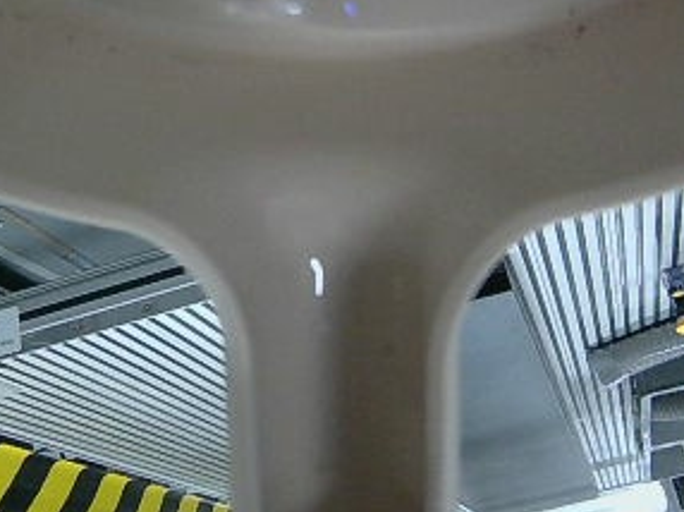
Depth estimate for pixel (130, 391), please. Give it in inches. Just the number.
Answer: 53
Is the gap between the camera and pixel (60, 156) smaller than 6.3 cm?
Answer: No
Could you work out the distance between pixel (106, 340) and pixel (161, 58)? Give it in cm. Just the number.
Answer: 100
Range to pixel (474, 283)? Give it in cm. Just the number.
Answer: 15
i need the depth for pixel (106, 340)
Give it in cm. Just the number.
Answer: 115
